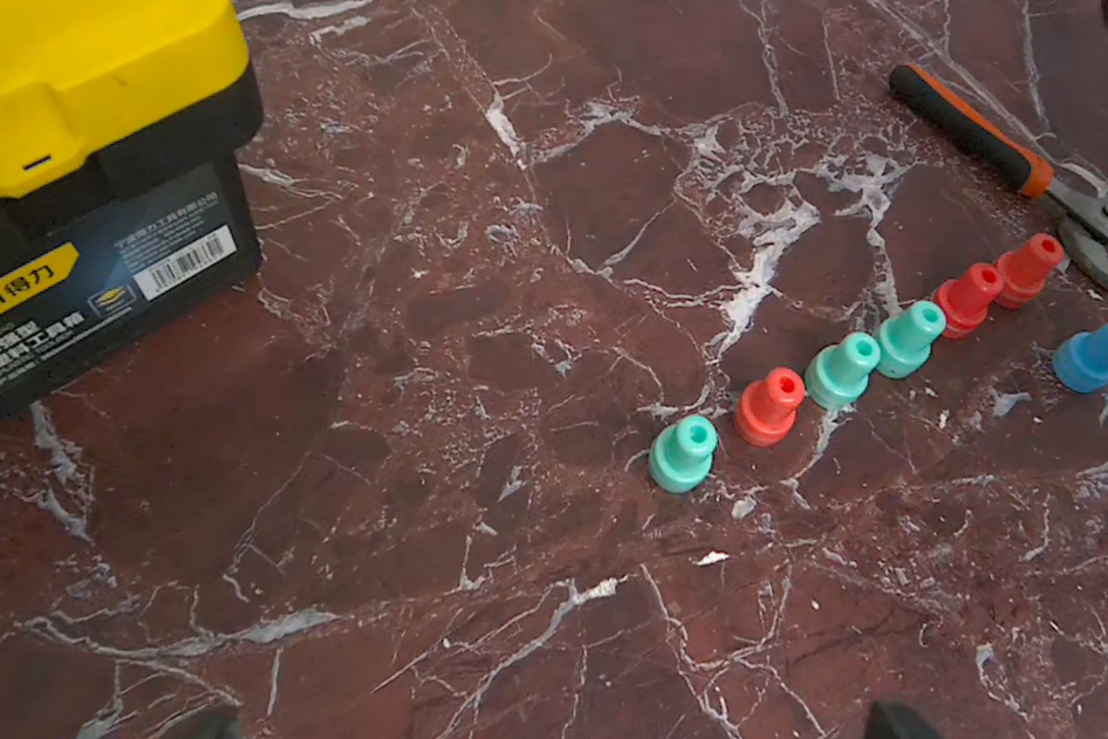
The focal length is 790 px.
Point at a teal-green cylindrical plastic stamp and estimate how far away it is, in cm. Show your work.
Location: (842, 367)
Edge pixels: (814, 399), (874, 340)
Apparent span = sqrt((874 - 814)**2 + (399 - 340)**2) = 84 px
Physical span ~ 3.9 cm
Depth = focal length * physical span / apparent span = 790 * 3.9 / 84 = 36.7 cm
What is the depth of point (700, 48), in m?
0.506
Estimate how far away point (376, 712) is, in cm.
30.2
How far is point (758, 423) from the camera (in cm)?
36.4
